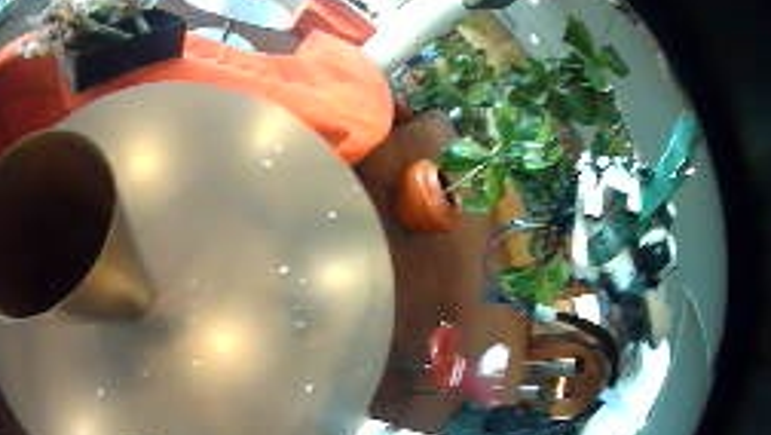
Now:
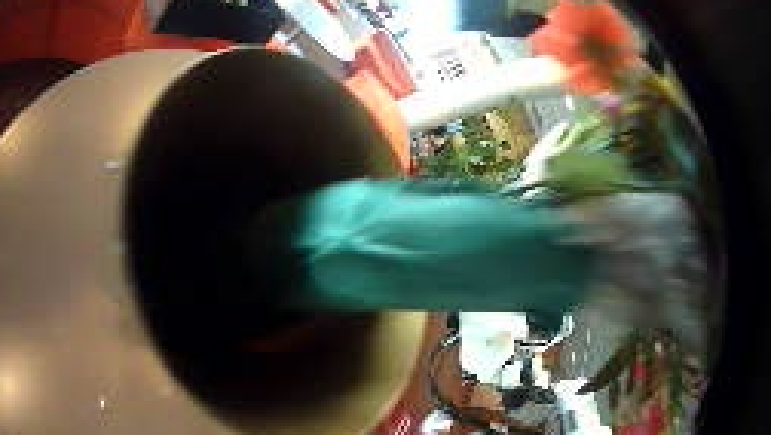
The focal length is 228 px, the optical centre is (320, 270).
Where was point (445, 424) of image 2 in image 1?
[504, 359]
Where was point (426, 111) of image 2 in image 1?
[391, 48]
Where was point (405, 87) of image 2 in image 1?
[363, 32]
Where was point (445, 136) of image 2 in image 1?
[423, 65]
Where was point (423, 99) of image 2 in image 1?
[385, 37]
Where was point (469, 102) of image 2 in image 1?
[431, 24]
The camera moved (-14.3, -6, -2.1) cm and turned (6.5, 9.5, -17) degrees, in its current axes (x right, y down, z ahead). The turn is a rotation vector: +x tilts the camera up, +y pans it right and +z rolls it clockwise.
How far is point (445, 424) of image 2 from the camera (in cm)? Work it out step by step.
In image 1: (504, 359)
Lens distortion: too large to triangulate
Depth by eye ≈ 130.0 cm
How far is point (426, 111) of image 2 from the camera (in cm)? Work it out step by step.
In image 1: (391, 48)
Lens distortion: too large to triangulate
Depth by eye ≈ 229.0 cm
